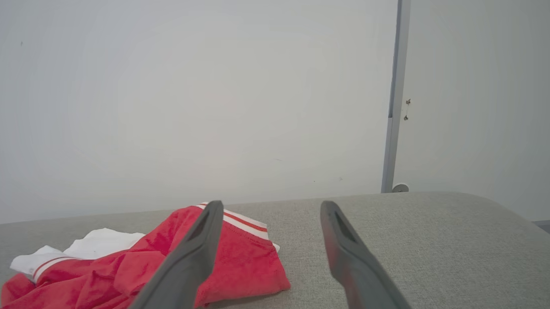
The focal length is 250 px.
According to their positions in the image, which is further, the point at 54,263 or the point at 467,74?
the point at 467,74

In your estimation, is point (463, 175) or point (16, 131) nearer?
point (16, 131)

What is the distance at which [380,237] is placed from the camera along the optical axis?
0.318 m

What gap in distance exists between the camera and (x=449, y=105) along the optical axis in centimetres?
61.6

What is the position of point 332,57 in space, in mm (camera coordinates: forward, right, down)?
(529, 119, -203)

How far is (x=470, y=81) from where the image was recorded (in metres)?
0.601

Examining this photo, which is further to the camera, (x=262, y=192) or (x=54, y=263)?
(x=262, y=192)

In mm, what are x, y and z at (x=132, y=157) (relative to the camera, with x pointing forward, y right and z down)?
(581, -339, 7)

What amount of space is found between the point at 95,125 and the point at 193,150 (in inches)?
8.99

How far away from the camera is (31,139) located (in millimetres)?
562

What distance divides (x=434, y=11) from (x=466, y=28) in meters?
0.089

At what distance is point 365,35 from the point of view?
519 mm

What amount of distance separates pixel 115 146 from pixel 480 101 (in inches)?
34.93

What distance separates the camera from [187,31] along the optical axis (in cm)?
50.9

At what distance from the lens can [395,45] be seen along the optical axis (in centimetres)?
53.3

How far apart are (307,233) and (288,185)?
276mm

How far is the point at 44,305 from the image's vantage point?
20.9 centimetres

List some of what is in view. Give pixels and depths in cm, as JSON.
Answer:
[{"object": "garment", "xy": [113, 280], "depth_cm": 22.2}]
